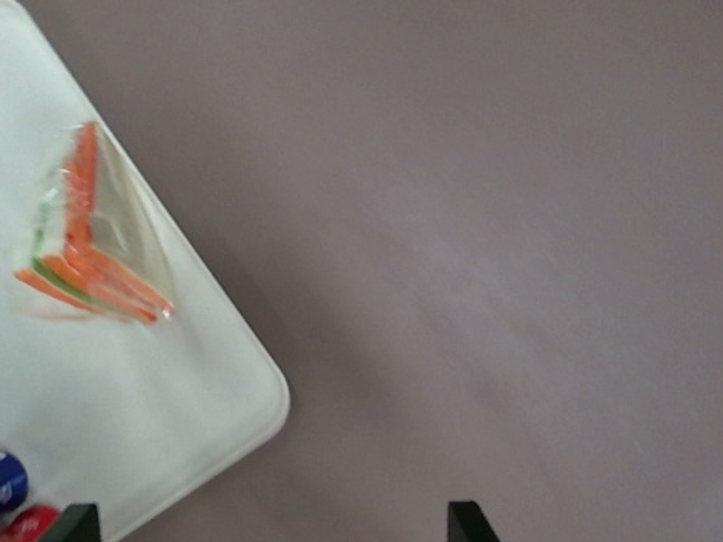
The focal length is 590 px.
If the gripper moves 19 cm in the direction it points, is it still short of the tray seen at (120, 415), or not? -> yep
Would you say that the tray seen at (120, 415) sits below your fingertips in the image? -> Nope.
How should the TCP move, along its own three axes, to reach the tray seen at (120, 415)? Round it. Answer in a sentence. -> It's 14 cm to the left, 7 cm down and 28 cm forward.
